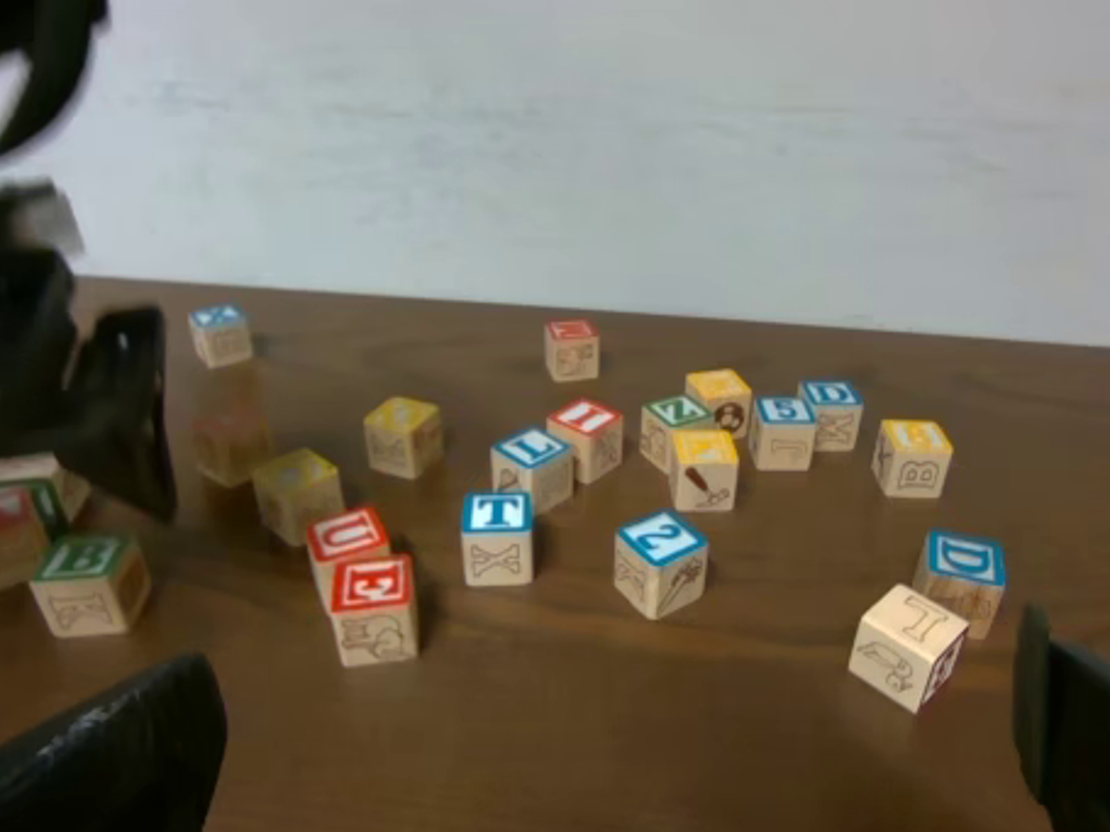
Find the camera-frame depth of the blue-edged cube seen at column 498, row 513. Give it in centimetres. 34.8 centimetres
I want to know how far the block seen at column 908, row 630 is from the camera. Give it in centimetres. 29.8 centimetres
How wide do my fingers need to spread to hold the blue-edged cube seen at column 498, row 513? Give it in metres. 0.030 metres
